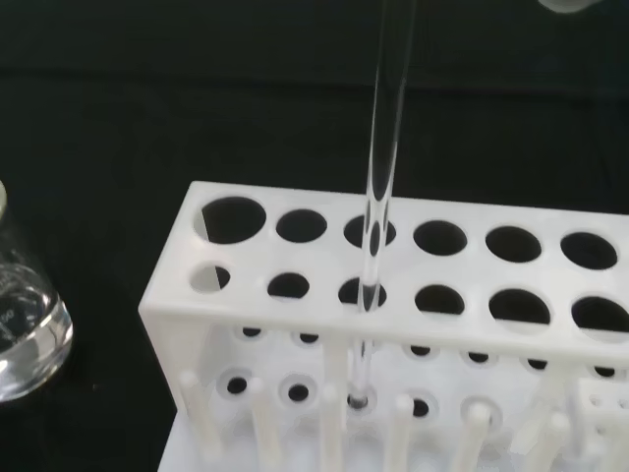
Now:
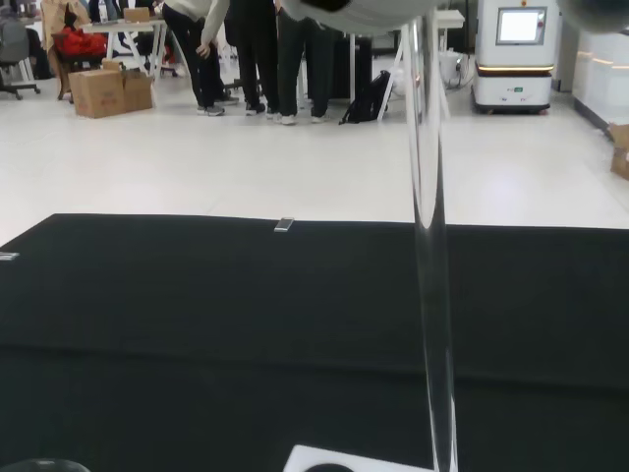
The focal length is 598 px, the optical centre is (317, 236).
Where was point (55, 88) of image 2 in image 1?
out of view
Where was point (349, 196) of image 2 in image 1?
out of view
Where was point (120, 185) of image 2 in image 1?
out of view
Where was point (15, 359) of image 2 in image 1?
out of view
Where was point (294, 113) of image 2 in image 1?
out of view
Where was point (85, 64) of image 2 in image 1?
out of view
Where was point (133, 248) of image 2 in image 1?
out of view
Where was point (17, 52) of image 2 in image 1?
out of view
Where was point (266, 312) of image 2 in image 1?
[205, 27]
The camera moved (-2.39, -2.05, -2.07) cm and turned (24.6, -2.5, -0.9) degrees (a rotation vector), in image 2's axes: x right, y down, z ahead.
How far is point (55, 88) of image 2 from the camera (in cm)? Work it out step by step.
In image 1: out of view, so can't triangulate
Estimated depth ≈ 583.4 cm
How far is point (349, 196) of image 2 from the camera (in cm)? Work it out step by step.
In image 1: out of view, so can't triangulate
Estimated depth ≈ 298.5 cm
